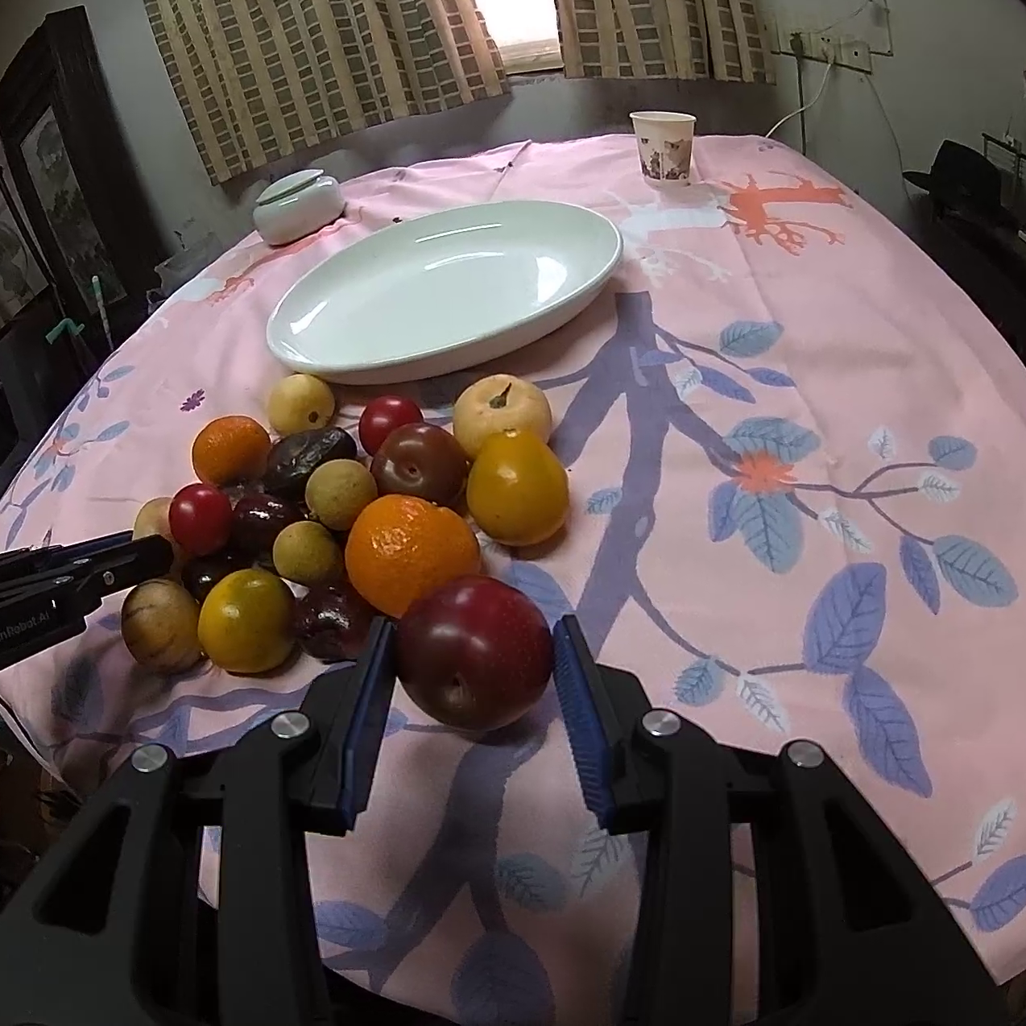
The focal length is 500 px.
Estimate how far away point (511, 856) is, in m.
0.104
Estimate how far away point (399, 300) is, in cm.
35.0
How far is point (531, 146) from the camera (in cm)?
62.8
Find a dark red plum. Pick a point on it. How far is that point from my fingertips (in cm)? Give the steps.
Where the fingertips would meet: pixel (481, 643), depth ≈ 12.9 cm
Dark red plum: pixel (473, 652), depth ≈ 10.8 cm
Forward = object depth − fingertip depth = 10.8 − 12.9 = -2.1 cm
Right of the fingertips ≈ -0.2 cm
Down from the fingertips ≈ -0.4 cm
Straight-line distance = √(forward² + right² + down²) = √((-2.1)² + (-0.2)² + (-0.4)²) = 2.1 cm
